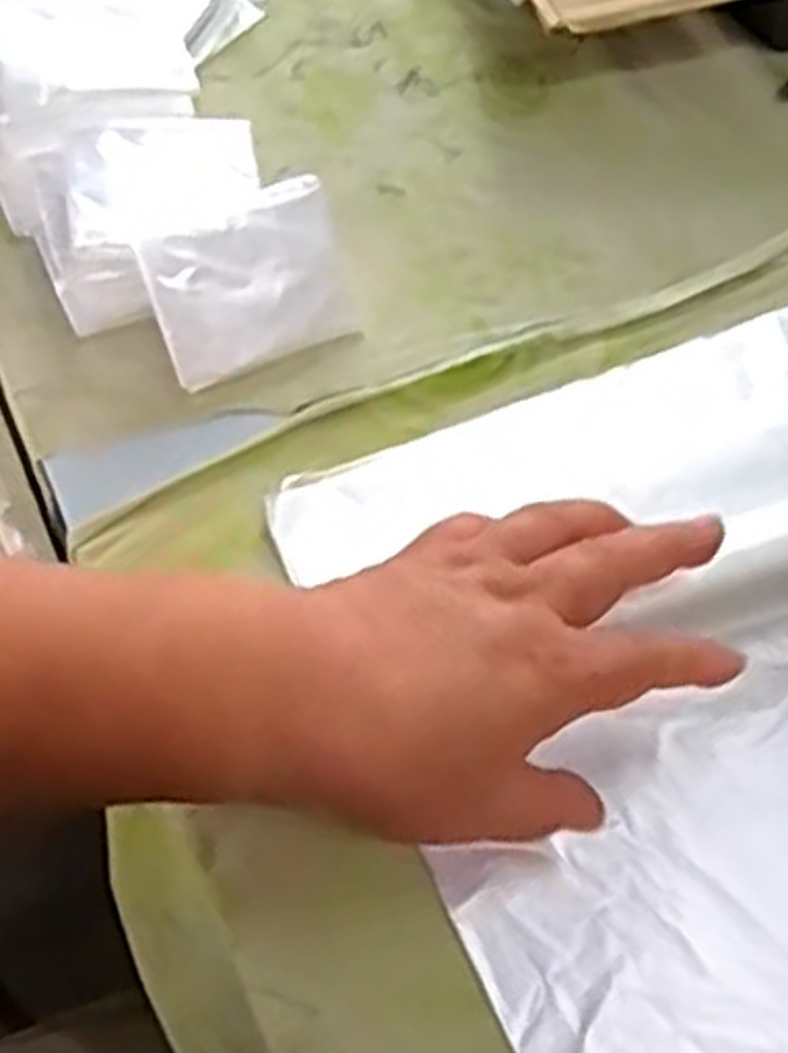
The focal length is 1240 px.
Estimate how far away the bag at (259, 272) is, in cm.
52.8
